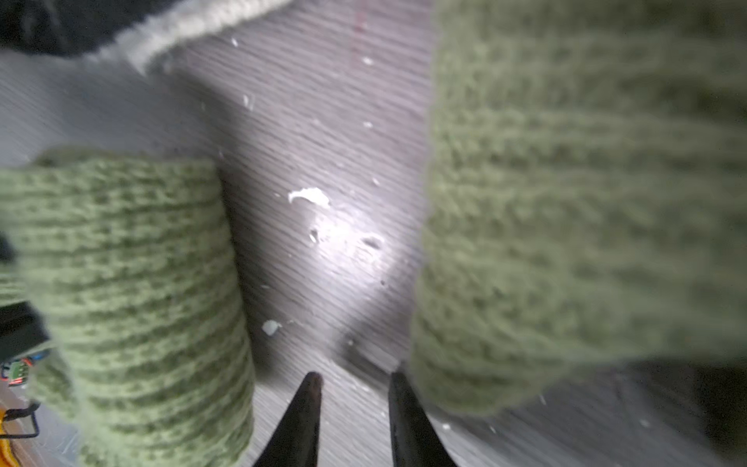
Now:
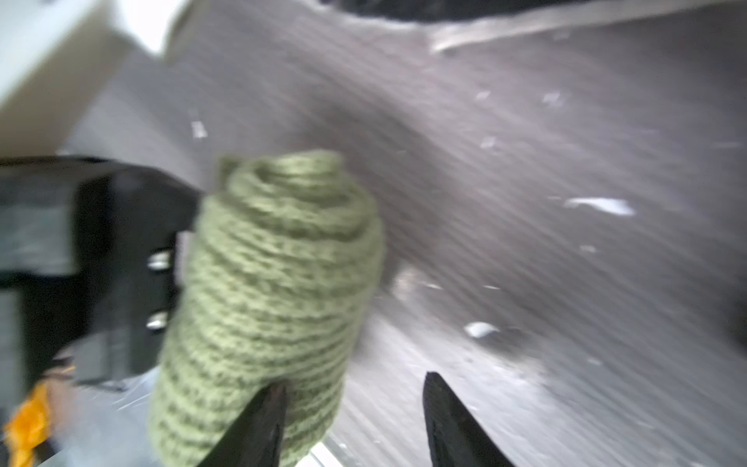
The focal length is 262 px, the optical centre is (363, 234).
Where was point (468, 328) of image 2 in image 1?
[263, 328]
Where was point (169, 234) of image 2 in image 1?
moved
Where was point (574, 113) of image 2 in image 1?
[262, 116]
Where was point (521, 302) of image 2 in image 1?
[287, 296]
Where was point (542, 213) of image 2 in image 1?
[273, 212]
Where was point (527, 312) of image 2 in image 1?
[294, 305]
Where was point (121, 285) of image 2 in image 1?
out of view
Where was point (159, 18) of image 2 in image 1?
out of view
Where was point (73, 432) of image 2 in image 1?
out of view
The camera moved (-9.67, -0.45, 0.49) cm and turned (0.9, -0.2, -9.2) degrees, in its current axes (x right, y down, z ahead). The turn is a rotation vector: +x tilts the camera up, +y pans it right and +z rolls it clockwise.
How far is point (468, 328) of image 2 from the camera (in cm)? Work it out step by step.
Same point in image 1: (263, 328)
Lens distortion: small
With the camera's turn undone = (263, 328) rotated by (-0.9, 0.2, 9.2) degrees = (249, 315)
Disparity in x = 249 - 468 = -219 px
Pixels from centre = 249 - 363 = -114 px
Depth = (focal length × move right - pixels from centre × move ahead) / disparity = (262 × (-9.67) - (-114) × 0.49) / (-219) = (-2533.54 - (-55.86)) / (-219) = -2477.68 / (-219) = 11.3 cm
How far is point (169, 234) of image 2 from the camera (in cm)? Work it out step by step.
Same point in image 1: it moved, so can't triangulate
Estimated depth ≈ 8.8 cm
